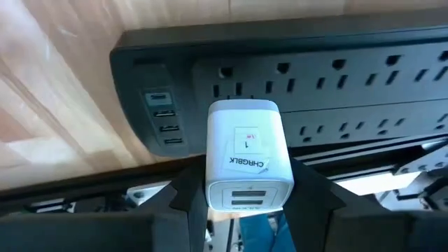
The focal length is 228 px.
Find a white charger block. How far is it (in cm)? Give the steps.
Position in the image: (249, 155)
Endpoints: (207, 158), (289, 158)
Apparent size = 289 - 207 = 82 px
Actual size ≈ 3.1 cm
Distance = focal length * actual size / apparent size = 228 * 3.1 / 82 = 8.6 cm
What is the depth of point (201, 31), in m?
0.129
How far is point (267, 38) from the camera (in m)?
0.120
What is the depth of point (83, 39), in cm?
13.5
